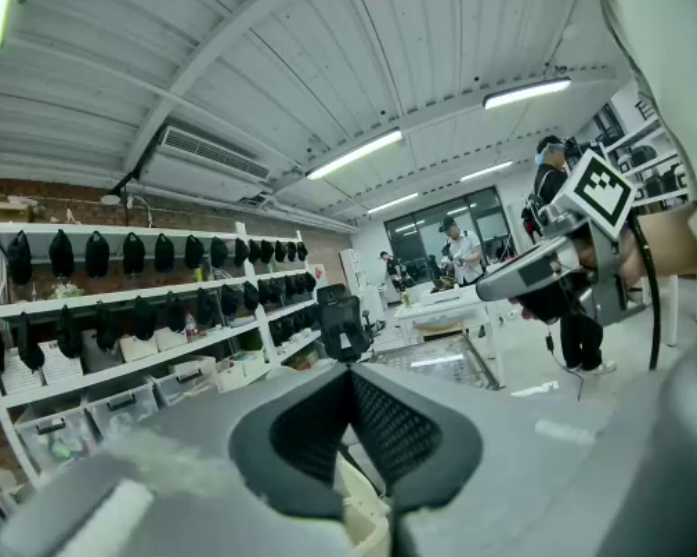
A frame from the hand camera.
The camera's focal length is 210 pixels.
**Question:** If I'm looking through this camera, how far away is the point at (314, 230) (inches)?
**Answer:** 177.9 inches.

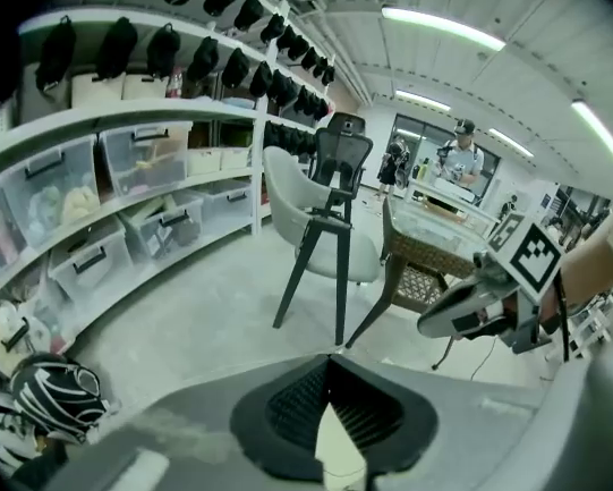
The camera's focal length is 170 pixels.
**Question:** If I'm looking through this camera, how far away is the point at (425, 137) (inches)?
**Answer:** 140.5 inches.

